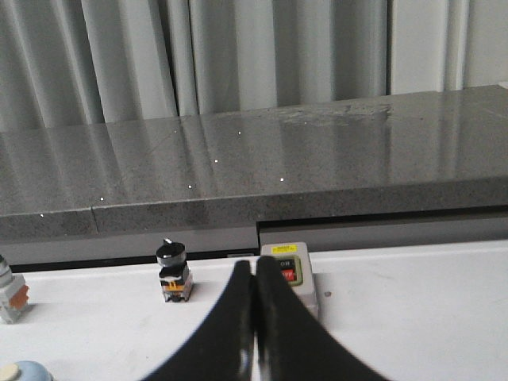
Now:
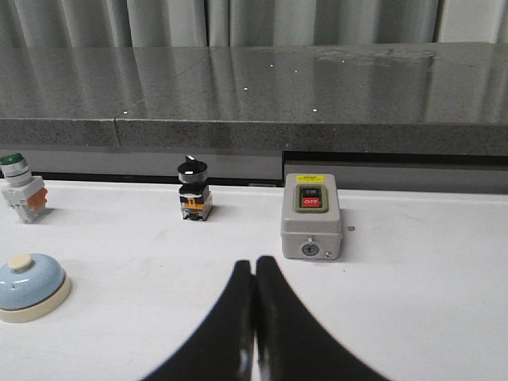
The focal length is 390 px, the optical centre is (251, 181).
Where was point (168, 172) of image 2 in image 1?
[147, 251]
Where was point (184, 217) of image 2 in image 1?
[166, 300]
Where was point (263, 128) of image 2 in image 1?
[235, 203]
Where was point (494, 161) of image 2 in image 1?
[451, 213]
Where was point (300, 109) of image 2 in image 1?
[268, 179]
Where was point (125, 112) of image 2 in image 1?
[101, 198]
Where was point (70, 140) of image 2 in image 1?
[48, 232]
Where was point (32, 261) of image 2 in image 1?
[19, 371]
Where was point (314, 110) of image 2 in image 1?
[281, 180]
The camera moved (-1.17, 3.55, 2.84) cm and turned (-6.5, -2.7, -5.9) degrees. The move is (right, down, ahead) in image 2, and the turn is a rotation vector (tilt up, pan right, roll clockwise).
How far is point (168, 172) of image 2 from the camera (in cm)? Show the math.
Match in image 1: (147, 251)
Lens distortion: small
With the camera's turn undone = (147, 251) rotated by (6.5, 2.7, 5.9) degrees = (163, 196)
Disparity in y = 196 - 172 = 24 px
Pixels from centre = 196 - 181 = 15 px
Depth = (focal length × move down - pixels from centre × move ahead) / disparity = (390 × 3.55 - 15 × 2.84) / 24 = (1384.5 - 42.6) / 24 = 1341.9 / 24 = 55.9 cm
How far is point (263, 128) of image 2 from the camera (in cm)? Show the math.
Match in image 1: (235, 203)
Lens distortion: small
With the camera's turn undone = (235, 203) rotated by (6.5, 2.7, 5.9) degrees = (253, 158)
Disparity in y = 158 - 128 = 30 px
Pixels from centre = 158 - 181 = -23 px
Depth = (focal length × move down - pixels from centre × move ahead) / disparity = (390 × 3.55 - (-23) × 2.84) / 30 = (1384.5 - (-65.32)) / 30 = 1449.82 / 30 = 48.3 cm
